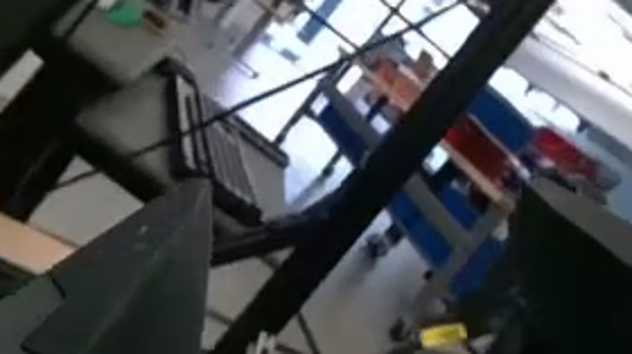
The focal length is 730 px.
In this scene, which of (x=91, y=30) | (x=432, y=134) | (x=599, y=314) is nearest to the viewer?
(x=599, y=314)

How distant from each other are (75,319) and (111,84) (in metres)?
0.931

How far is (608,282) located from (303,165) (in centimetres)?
455.6

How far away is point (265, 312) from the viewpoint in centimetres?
71.6

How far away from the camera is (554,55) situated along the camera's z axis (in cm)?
492.4

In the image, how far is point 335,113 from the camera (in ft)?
15.209

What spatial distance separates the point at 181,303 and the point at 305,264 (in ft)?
2.040

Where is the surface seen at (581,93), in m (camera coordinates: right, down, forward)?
(1.792, -0.572, 4.973)

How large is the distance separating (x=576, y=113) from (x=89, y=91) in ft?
14.948

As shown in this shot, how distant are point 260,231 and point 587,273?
0.609 m

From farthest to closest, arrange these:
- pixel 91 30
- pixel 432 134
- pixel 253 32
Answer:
pixel 253 32 → pixel 91 30 → pixel 432 134

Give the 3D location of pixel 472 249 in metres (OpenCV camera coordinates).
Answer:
(0.753, 0.339, 3.615)

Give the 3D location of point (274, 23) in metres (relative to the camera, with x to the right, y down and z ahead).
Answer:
(-0.255, -0.933, 4.365)

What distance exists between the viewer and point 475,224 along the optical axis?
3.661 meters

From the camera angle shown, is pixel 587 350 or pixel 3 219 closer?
pixel 587 350

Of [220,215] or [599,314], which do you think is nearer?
[599,314]

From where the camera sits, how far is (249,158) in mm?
1237

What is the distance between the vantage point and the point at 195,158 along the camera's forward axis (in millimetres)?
1030

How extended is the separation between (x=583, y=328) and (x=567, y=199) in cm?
1.7

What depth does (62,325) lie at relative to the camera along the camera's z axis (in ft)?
0.210

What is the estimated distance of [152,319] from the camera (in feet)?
0.252

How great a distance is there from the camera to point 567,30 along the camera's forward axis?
192.53 inches

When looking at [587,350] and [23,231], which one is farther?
[23,231]
